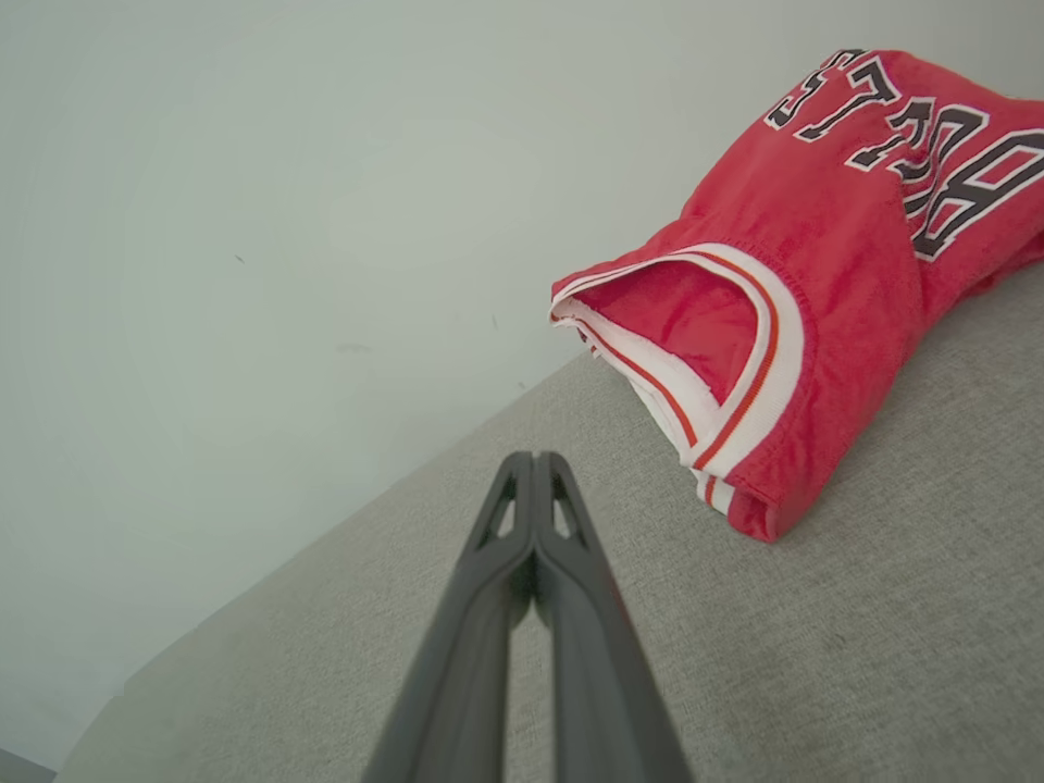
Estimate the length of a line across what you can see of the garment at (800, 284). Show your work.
Real size: about 18.8 cm
Edge pixels: (656, 420), (1001, 96)
Size in pixels = sqrt((1001 - 656)^2 + (420 - 96)^2) = 473 px
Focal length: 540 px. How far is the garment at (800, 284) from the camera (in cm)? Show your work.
Depth = focal length * real size / size in pixels = 540 * 18.8 / 473 = 21.5 cm
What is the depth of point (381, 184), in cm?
58.9
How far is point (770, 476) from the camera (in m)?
0.18
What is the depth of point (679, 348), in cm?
24.9
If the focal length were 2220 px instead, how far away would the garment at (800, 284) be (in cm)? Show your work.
Depth = focal length * real size / size in pixels = 2220 * 18.8 / 473 = 88.2 cm
